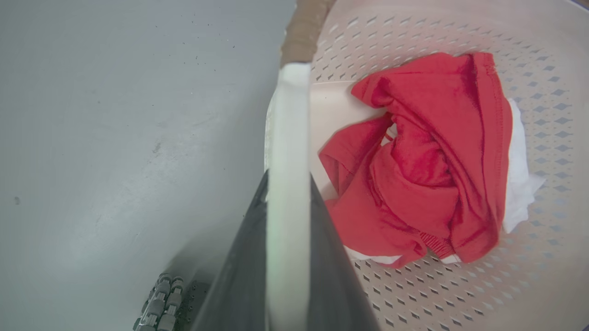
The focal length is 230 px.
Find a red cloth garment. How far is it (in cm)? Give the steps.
Location: (420, 185)
Opposite edges: (410, 62), (424, 255)
Apparent size = sqrt((424 - 410)^2 + (255 - 62)^2) = 194 px
True size ≈ 19.1 cm
Distance from the camera = focal length * true size / apparent size = 230 * 19.1 / 194 = 22.6 cm
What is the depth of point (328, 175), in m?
0.252
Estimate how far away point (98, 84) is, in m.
0.244
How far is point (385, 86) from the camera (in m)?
0.219
